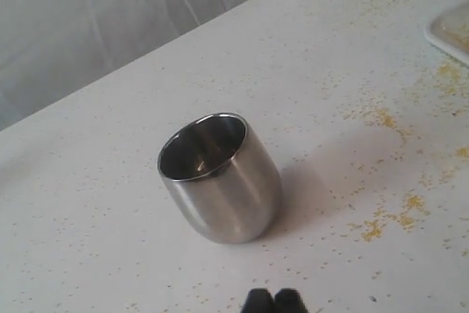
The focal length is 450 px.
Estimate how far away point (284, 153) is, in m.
0.388
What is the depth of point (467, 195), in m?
0.290
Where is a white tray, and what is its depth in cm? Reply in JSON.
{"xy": [447, 25], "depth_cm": 43.2}
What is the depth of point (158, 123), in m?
0.512
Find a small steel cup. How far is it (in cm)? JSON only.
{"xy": [217, 171], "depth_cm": 27.7}
